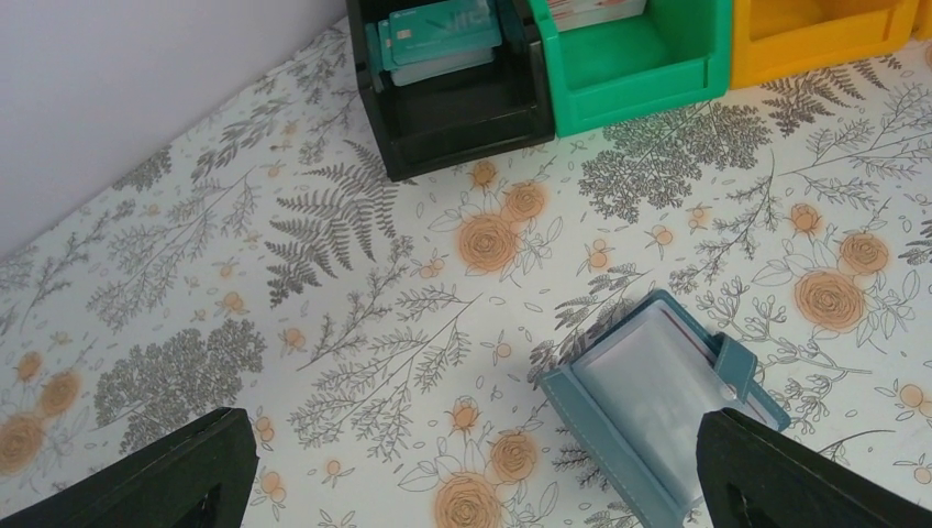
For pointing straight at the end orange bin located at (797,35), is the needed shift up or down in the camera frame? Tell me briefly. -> Go up.
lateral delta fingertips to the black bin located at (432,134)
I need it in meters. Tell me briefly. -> About 0.030 m left.
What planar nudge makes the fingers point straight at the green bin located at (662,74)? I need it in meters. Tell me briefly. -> Move 0.124 m right and 0.052 m up.
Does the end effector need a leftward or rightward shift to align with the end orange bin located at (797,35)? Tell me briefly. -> Should be right.
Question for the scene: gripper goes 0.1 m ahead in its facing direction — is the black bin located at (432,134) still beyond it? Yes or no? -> Yes.
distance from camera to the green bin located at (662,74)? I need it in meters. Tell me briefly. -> Looks like 0.316 m.
